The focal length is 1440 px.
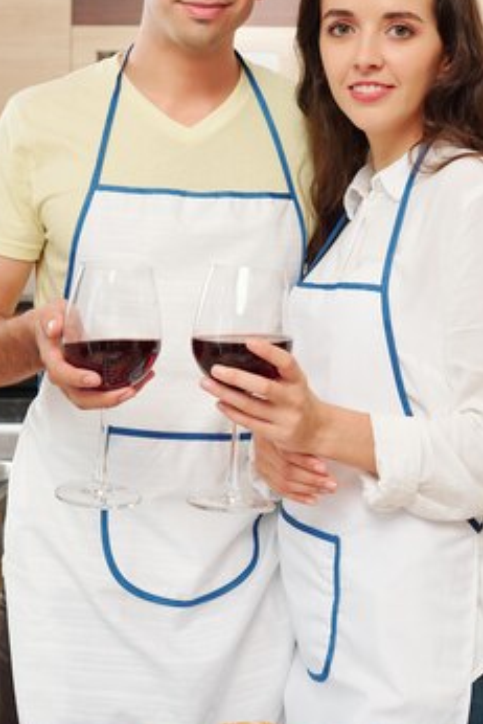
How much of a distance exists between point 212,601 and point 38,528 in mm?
223

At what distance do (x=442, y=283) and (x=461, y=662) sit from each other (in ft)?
1.32

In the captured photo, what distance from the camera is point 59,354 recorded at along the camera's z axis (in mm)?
1285

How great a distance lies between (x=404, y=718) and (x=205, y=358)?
1.72ft

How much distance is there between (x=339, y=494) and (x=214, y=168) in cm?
43

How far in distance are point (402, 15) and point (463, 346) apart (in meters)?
0.38

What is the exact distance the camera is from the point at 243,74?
178 centimetres

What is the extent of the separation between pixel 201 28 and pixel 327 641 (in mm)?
692

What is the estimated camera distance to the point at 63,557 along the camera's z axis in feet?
5.50

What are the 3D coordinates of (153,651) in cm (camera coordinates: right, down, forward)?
(-10, 34, 166)

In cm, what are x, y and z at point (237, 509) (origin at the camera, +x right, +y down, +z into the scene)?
(0, 13, 129)

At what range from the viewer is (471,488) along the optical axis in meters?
1.45

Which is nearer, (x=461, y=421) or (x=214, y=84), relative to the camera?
(x=461, y=421)

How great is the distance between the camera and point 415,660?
151 centimetres

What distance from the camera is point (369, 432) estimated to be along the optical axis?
143 cm

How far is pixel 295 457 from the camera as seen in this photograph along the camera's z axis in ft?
4.73

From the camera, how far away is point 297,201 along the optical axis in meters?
1.73

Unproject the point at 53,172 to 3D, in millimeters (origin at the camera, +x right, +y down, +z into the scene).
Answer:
(-218, -218, 1686)

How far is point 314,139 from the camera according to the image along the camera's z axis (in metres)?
1.73
